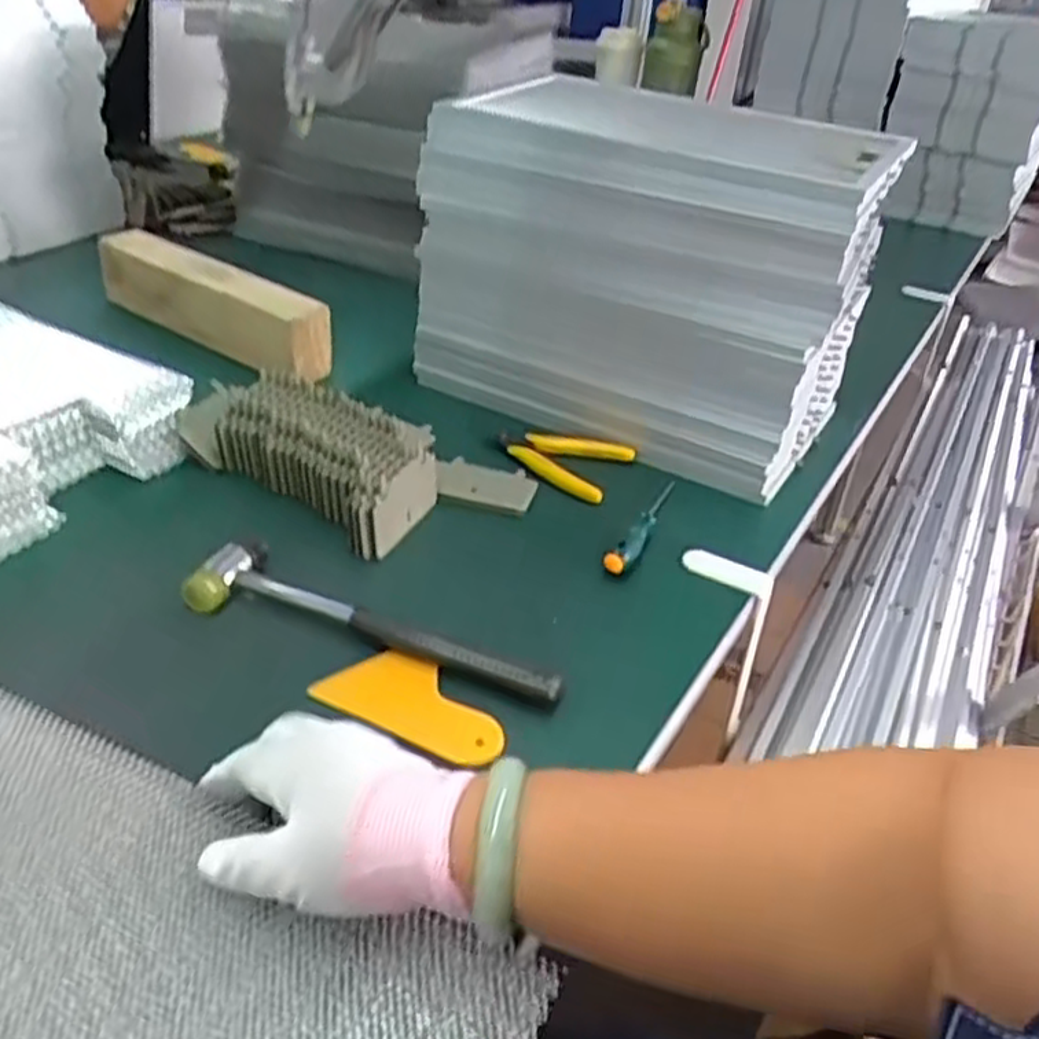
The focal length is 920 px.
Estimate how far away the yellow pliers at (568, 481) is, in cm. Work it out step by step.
Opposite edges: (499, 436), (631, 464)
Real size across the view ≈ 10.7 cm
Size in the image = √((631 − 499)² + (464 − 436)²) = 135 px
Distance = focal length × real size ÷ size in the image = 920 × 10.7 ÷ 135 = 72.9 cm
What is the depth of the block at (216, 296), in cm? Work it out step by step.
Opposite edges: (99, 258), (332, 353)
Real size across the view ≈ 23.6 cm
Size in the image = √((332 − 99)² + (353 − 258)²) = 252 px
Distance = focal length × real size ÷ size in the image = 920 × 23.6 ÷ 252 = 86.2 cm
